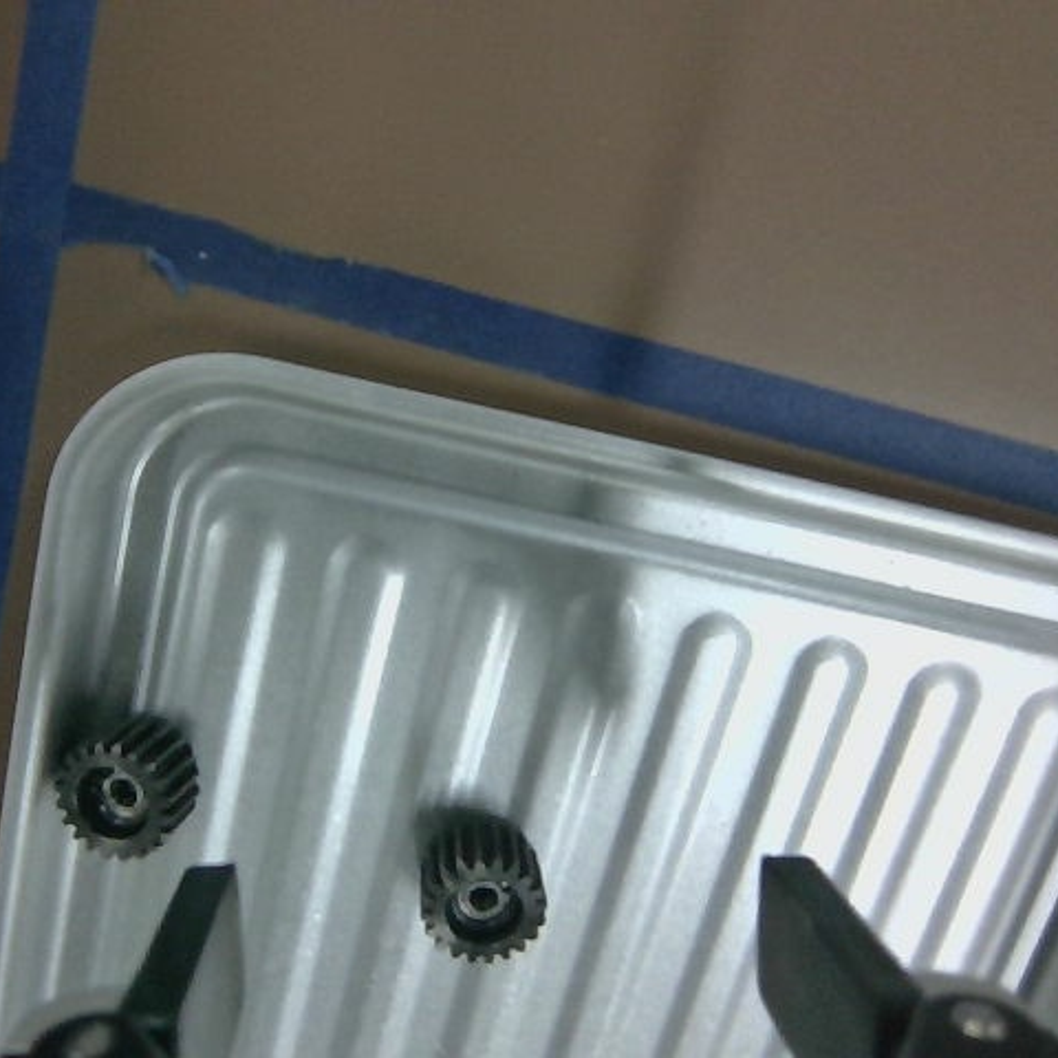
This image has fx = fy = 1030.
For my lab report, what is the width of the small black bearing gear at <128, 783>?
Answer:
2.3 centimetres
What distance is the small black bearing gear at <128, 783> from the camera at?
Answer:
17.1 centimetres
